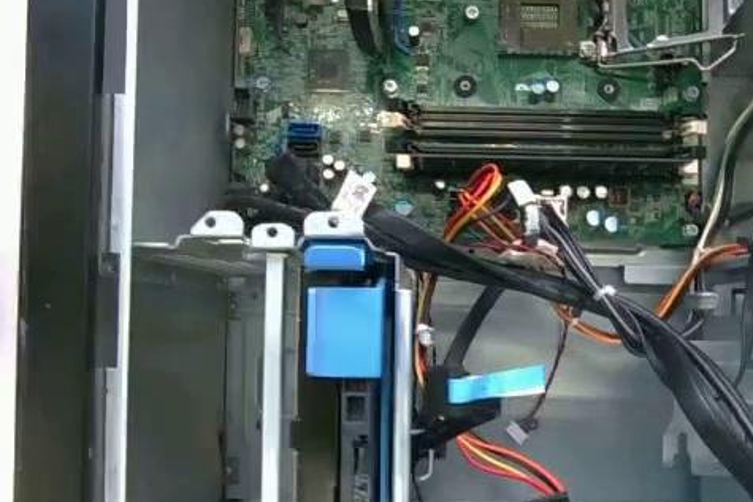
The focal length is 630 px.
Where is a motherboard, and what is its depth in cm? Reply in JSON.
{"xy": [417, 49], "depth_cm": 32.8}
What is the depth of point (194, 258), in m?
0.23
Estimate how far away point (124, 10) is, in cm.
17.5
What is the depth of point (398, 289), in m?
0.20
